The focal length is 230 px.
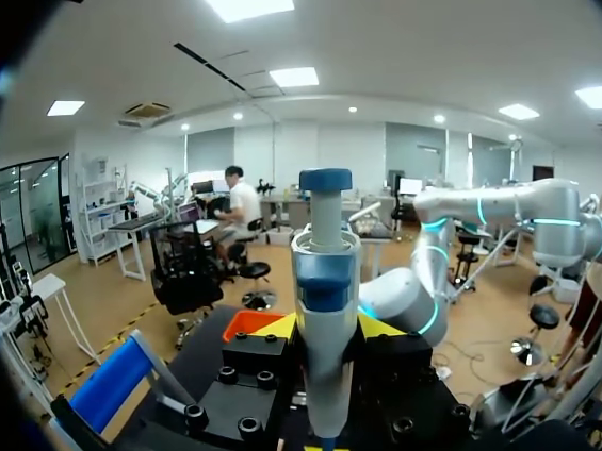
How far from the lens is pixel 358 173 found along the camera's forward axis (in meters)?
5.11

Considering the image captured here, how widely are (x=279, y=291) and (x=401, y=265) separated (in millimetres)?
1750

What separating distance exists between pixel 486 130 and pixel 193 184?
7.41 m

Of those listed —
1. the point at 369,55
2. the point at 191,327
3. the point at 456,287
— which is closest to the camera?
the point at 191,327

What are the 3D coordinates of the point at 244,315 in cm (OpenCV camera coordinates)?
(-19.1, 29.5, 69.0)

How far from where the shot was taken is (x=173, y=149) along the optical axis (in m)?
5.37

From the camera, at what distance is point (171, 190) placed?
2708mm

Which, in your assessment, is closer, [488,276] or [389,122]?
[488,276]

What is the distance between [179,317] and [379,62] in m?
3.53

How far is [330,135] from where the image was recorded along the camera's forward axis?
4997 millimetres

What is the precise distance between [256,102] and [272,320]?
381.3 centimetres

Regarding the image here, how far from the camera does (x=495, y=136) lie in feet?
12.61

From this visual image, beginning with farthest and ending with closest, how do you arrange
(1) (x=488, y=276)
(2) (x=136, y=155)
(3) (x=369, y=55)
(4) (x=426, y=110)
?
(2) (x=136, y=155) → (4) (x=426, y=110) → (1) (x=488, y=276) → (3) (x=369, y=55)

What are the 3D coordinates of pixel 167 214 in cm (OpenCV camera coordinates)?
(-174.2, -14.8, 258.1)

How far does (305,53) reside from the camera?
199.1cm

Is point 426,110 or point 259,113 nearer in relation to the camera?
point 426,110

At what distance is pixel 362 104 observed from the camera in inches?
141.69

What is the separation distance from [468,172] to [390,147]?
226.4 centimetres

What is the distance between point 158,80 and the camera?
6.727ft

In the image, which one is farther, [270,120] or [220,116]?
[270,120]

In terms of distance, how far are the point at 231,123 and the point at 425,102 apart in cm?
433.9

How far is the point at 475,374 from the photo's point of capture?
962mm

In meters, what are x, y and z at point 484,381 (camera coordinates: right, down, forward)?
(1.224, 1.092, 0.873)
